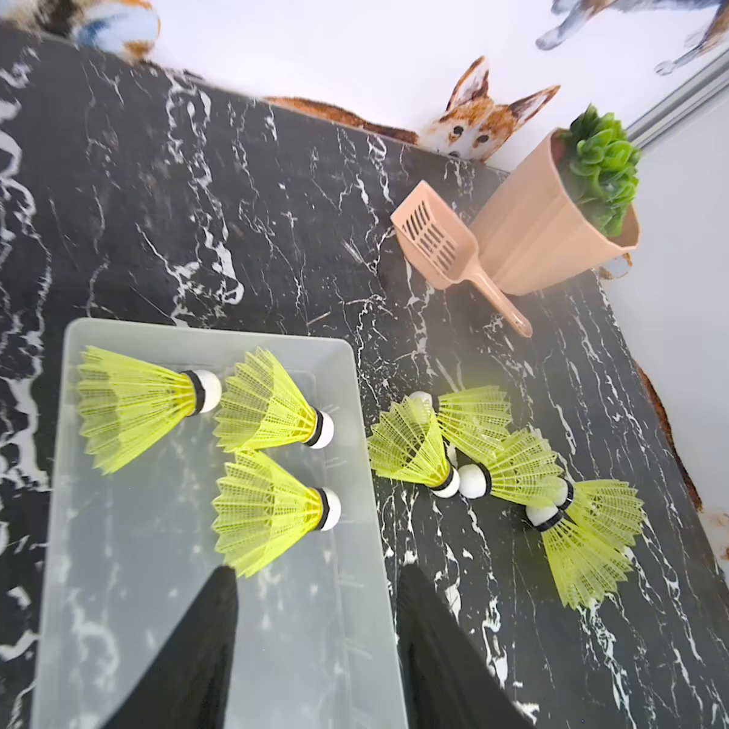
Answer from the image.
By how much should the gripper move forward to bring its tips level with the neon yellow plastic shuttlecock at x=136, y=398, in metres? 0.12 metres.
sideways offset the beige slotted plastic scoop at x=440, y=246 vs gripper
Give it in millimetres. Right: 135 millimetres.
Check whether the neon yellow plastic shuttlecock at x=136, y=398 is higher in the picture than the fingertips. Yes.
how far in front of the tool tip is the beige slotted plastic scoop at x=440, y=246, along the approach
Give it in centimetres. 40 centimetres.
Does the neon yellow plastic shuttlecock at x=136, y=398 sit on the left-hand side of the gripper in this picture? Yes.
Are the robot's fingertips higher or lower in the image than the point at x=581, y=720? Higher.
